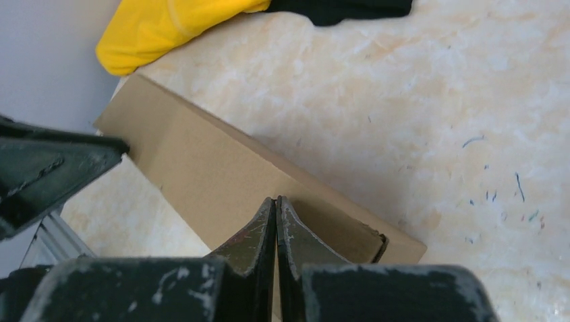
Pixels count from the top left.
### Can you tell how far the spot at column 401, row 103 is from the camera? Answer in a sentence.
The spot at column 401, row 103 appears at a camera distance of 320 millimeters.

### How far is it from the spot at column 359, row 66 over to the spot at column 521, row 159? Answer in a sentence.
The straight-line distance between the spot at column 359, row 66 and the spot at column 521, row 159 is 193 millimeters.

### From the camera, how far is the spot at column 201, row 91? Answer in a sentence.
The spot at column 201, row 91 appears at a camera distance of 493 millimeters.

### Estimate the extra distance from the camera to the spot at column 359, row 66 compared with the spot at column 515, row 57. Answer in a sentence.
The spot at column 359, row 66 sits deeper in the scene than the spot at column 515, row 57, by 80 millimeters.

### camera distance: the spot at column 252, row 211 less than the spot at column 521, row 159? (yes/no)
yes

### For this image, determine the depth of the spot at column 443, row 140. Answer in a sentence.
In this image, the depth of the spot at column 443, row 140 is roughly 289 millimeters.

